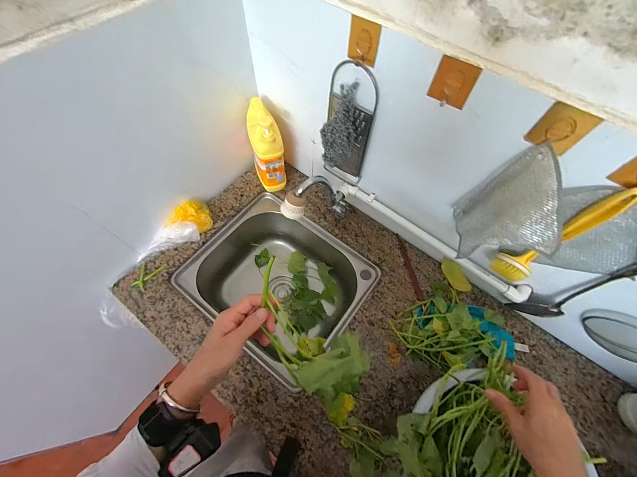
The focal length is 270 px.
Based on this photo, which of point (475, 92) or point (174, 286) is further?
point (174, 286)

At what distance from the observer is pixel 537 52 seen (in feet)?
1.098

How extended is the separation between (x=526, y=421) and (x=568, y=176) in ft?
1.109

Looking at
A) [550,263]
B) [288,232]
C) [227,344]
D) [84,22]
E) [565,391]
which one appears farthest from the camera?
[288,232]

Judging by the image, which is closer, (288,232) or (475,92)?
(475,92)

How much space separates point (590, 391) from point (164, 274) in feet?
3.328

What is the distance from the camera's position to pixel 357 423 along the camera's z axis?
0.538m

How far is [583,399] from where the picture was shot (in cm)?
58.7

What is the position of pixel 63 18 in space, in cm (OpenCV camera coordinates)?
(-34.2, -29.5, 35.9)

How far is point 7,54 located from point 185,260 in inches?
18.07

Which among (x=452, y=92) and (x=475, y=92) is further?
(x=475, y=92)

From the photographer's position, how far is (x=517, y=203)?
1.373 feet

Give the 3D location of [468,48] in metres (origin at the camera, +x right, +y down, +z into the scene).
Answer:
(0.207, -0.263, 0.370)

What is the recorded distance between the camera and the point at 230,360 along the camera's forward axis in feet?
1.089

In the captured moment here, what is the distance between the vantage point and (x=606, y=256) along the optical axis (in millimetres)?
440

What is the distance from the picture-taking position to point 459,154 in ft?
1.889

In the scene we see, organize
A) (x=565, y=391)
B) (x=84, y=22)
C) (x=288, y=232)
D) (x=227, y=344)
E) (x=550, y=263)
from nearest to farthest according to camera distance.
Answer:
(x=227, y=344) → (x=84, y=22) → (x=550, y=263) → (x=565, y=391) → (x=288, y=232)

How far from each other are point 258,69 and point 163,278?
0.551 m

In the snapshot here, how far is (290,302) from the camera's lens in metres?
0.815

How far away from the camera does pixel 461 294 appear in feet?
2.256

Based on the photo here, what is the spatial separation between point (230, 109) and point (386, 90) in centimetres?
39.9

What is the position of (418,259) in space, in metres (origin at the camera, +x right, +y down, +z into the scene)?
(0.269, 0.057, 0.724)

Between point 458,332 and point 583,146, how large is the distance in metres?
0.392
